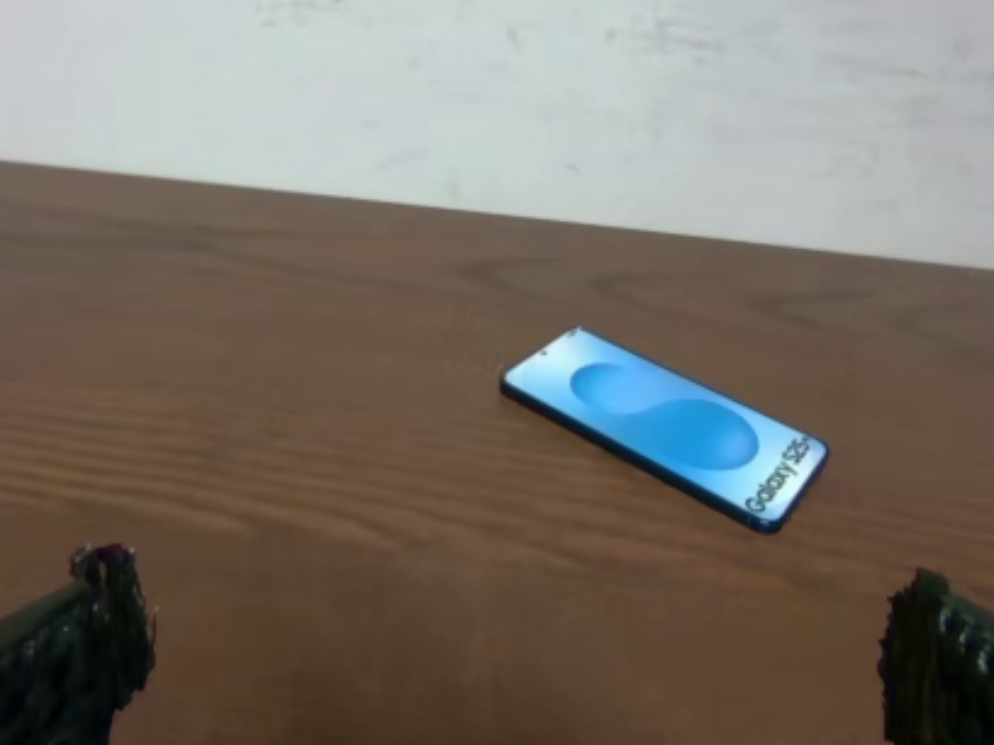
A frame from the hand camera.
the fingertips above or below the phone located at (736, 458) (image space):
Below.
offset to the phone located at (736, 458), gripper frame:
Right: 11 cm, down: 14 cm, forward: 24 cm.
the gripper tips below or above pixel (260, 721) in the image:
Above.
